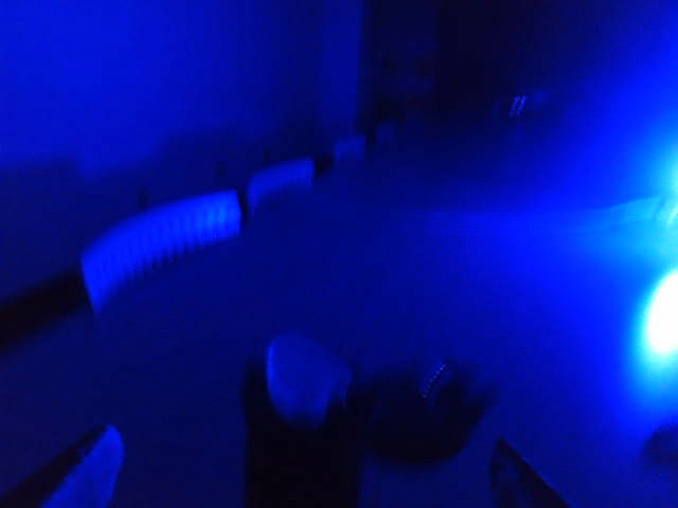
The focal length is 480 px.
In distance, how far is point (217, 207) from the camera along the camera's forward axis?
120.3 centimetres

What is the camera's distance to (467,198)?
5.105 ft

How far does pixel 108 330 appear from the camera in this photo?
708 mm

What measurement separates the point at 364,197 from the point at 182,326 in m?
0.911

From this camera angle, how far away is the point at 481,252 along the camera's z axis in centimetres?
108.8

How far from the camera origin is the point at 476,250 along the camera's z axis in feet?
3.591

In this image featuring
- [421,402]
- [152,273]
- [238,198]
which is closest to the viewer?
[421,402]

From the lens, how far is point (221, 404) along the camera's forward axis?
558mm

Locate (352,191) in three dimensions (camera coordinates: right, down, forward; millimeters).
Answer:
(24, -205, 1604)

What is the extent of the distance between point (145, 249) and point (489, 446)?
742 millimetres

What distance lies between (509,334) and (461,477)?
31.1cm

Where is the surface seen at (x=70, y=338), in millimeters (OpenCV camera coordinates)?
(-389, 121, 685)

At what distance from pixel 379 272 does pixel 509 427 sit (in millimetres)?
454

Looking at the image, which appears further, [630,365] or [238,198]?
[238,198]

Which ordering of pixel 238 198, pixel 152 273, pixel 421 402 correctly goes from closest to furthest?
pixel 421 402, pixel 152 273, pixel 238 198

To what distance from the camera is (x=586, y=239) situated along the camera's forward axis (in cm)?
119.8

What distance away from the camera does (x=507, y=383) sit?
0.616 meters

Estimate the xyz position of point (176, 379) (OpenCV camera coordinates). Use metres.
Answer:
(-0.209, 0.158, 0.600)

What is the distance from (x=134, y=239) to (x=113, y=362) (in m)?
0.369

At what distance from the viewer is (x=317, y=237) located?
1147mm

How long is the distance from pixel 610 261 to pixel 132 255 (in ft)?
3.249

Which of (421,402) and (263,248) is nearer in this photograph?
(421,402)
